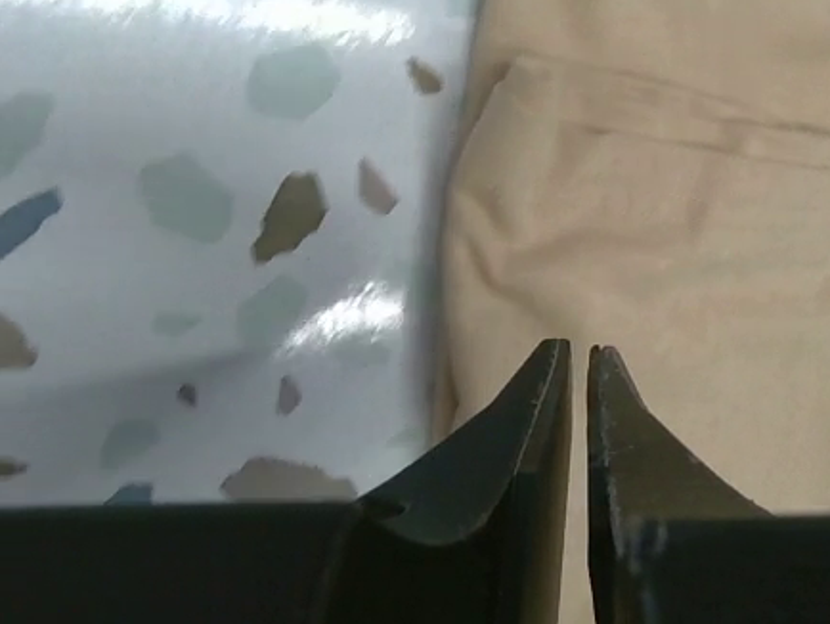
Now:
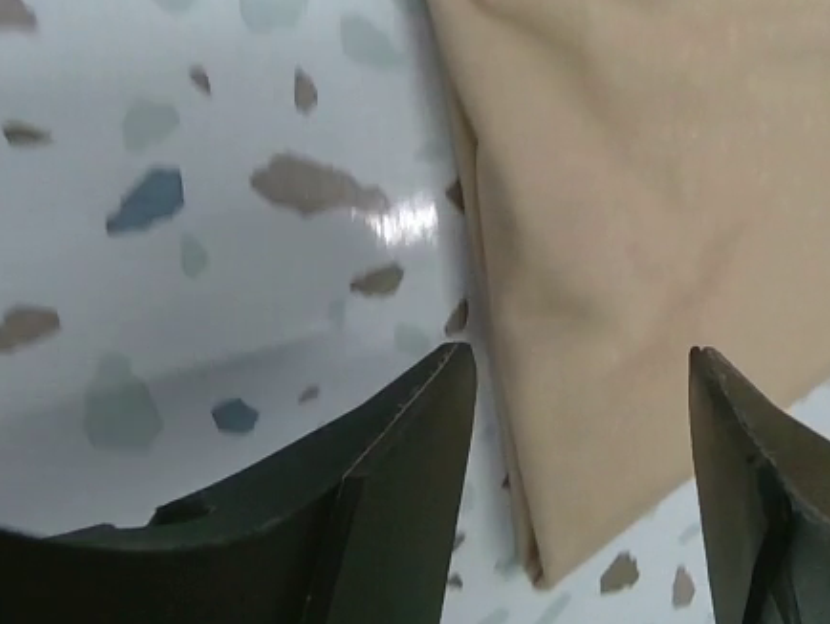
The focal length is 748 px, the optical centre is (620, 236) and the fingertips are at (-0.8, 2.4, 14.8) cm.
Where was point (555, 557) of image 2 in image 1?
out of view
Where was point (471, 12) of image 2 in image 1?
[478, 285]
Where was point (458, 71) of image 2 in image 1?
[454, 338]
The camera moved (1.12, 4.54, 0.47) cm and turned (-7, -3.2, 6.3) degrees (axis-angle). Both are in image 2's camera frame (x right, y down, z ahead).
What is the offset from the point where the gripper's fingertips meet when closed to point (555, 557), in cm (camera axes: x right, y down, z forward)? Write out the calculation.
Same point in image 1: out of view, so can't triangulate
Estimated depth ≈ 21.2 cm
Right of the camera = (x − centre x) × depth / focal length = (555 − 620) × 21.2 / 748 = -1.8 cm
Down from the camera = (y − centre y) × depth / focal length = (557 − 236) × 21.2 / 748 = 9.1 cm
Offset = (right, down, depth) − fingertips = (-1.8, 9.1, 21.2) − (-0.8, 2.4, 14.8) = (-1.0, 6.7, 6.4) cm
Between the fingers? no
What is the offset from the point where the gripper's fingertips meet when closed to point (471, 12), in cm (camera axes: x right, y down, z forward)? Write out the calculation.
Same point in image 1: (478, 285)
Lens distortion: small
Without the rotation = (478, 285) rotated by (7, 3.2, -6.3) degrees = (522, 206)
Shift in y = 206 − 12 = 194 px
Pixels from centre = 206 − 236 = -30 px
Depth = (focal length × move down − pixels from centre × move ahead) / shift = (748 × 4.54 − (-30) × 0.47) / 194 = (3395.92 − (-14.1)) / 194 = 3410.02 / 194 = 17.6 cm
Right of the camera = (x − centre x) × depth / focal length = (471 − 620) × 17.6 / 748 = -3.5 cm
Down from the camera = (y − centre y) × depth / focal length = (12 − 236) × 17.6 / 748 = -5.3 cm
Offset = (right, down, depth) − fingertips = (-3.5, -5.3, 17.6) − (-0.8, 2.4, 14.8) = (-2.7, -7.7, 2.8) cm
Between the fingers? no
